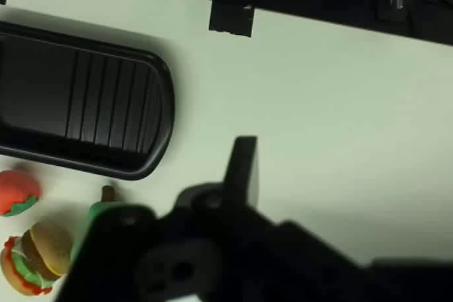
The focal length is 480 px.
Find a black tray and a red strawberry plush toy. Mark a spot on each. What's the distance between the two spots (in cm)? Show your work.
Black tray: pixel (66, 96), depth ≈ 57.7 cm
Red strawberry plush toy: pixel (13, 193), depth ≈ 55.4 cm
Gap across the image ≈ 12.1 cm
Depth gap = 57.7 - 55.4 = 2.3 cm
Straight-line distance = √(gap across the image² + depth gap²) = √(12.1² + 2.3²) = 12.3 cm
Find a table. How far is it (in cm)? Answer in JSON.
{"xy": [390, 168], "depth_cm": 57.3}
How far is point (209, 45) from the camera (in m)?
0.560
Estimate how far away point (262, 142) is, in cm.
57.5
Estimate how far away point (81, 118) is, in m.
0.580
